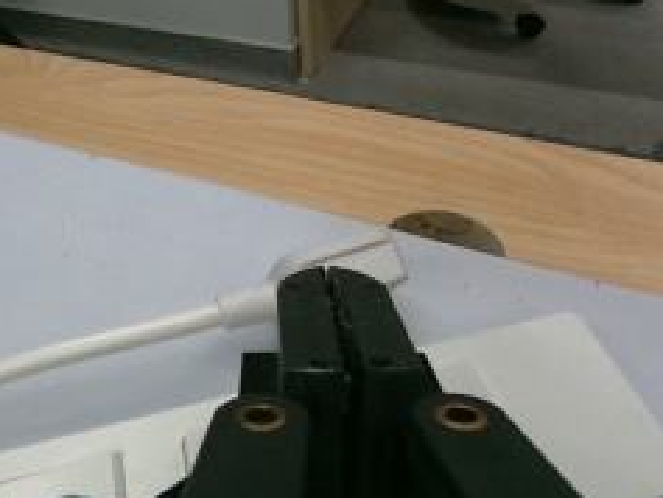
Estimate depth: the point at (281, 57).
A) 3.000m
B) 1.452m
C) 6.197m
B
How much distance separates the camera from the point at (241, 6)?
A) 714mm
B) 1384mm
B
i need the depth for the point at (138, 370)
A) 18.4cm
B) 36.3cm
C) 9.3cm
A
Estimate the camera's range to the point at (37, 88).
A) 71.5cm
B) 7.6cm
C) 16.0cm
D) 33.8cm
D
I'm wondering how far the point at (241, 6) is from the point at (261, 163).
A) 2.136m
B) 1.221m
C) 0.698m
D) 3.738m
B
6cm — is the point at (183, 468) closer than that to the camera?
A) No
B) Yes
A
